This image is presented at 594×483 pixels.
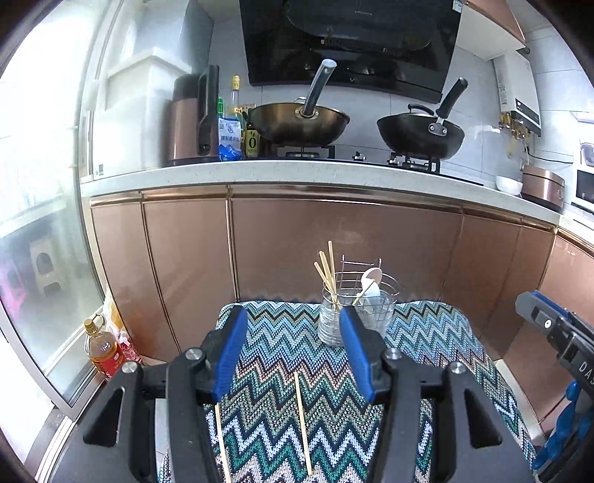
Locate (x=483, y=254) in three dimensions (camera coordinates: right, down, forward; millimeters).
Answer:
(538, 12, 484)

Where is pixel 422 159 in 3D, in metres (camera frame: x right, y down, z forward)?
(0.441, -0.312, 0.648)

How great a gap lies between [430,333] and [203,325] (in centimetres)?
62.1

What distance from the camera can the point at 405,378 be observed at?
0.202 feet

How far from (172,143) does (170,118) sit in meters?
0.074

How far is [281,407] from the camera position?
29.4cm

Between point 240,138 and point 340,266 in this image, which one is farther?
point 240,138

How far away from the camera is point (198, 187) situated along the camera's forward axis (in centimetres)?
47.3

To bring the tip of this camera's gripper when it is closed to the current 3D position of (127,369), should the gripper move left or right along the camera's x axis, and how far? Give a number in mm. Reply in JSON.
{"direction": "left", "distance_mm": 62}

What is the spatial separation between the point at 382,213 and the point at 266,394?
1.380 feet

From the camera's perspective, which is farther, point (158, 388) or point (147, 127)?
point (147, 127)

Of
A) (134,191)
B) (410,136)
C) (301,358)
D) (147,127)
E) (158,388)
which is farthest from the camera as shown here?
(410,136)

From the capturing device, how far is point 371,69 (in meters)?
0.698

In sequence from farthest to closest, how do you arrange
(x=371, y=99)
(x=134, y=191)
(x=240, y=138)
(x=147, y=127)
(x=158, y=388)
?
(x=371, y=99) > (x=240, y=138) > (x=134, y=191) > (x=147, y=127) > (x=158, y=388)

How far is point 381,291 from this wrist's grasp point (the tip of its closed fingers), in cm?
29.1

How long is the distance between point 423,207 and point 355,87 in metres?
0.723

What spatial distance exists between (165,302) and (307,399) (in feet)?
1.708

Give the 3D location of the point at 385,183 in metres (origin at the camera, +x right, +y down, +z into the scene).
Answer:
(0.192, -0.140, 0.435)

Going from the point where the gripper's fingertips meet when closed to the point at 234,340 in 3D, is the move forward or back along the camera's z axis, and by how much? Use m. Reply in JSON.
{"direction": "back", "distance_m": 0.036}

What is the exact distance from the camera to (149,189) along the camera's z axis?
47.9cm

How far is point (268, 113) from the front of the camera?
563 millimetres

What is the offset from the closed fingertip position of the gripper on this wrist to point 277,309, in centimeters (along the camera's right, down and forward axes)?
(-3.9, 10.6, 40.2)

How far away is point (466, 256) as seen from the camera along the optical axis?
0.490m

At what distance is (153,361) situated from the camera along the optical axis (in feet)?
2.471

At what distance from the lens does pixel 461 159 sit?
0.879 meters

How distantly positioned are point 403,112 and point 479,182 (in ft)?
1.897

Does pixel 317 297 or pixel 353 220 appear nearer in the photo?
pixel 353 220
